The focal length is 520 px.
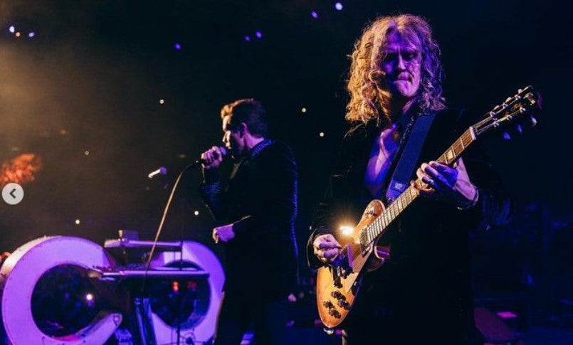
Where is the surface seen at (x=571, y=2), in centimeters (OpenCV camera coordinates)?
(353, -211, 638)

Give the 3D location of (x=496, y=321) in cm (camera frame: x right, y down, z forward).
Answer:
(236, 168, 579)

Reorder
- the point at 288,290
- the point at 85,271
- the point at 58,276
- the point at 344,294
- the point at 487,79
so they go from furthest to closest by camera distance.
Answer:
1. the point at 487,79
2. the point at 58,276
3. the point at 85,271
4. the point at 288,290
5. the point at 344,294

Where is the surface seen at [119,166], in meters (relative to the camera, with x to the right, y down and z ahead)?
(-3.10, -0.11, 9.59)

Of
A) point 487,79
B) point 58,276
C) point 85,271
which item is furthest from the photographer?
point 487,79

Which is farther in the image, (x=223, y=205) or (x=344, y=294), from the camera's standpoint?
(x=223, y=205)

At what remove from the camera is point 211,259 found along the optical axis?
634 centimetres

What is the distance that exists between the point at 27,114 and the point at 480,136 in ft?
29.7

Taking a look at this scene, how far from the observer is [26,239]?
9.19m

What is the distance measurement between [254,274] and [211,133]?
21.7ft

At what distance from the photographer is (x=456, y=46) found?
7504 millimetres

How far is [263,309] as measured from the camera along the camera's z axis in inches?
132

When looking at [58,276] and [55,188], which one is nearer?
[58,276]

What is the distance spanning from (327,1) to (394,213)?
232 inches

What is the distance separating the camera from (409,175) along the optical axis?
1.97m

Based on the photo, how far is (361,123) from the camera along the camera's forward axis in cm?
259

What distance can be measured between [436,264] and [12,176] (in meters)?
9.62

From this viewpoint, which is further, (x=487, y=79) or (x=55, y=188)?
(x=55, y=188)

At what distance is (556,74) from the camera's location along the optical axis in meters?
7.96

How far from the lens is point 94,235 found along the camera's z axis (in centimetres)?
906

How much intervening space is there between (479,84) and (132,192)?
635 centimetres

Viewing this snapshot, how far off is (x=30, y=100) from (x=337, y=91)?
526 cm

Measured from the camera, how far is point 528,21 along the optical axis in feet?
22.7
